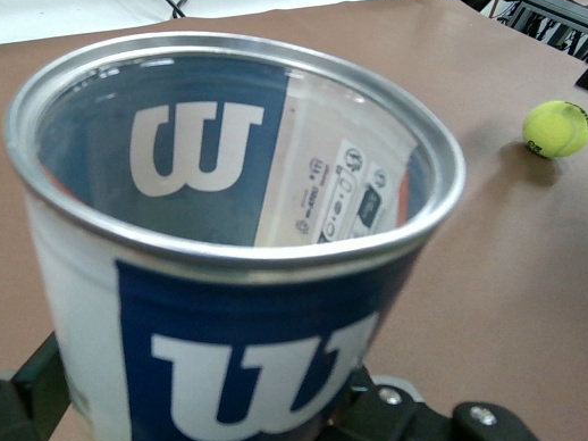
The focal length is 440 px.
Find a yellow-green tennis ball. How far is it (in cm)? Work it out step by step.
Pixel: (556, 131)
Opposite edges: (556, 100), (556, 156)
Span in the image = 156 - 100 = 56 px
Actual span: about 6.5 cm
Distance from the camera = focal length * actual span / span in the image = 440 * 6.5 / 56 = 51.1 cm
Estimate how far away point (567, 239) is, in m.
0.418
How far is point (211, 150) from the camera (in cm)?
14.4
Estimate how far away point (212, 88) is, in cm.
13.6
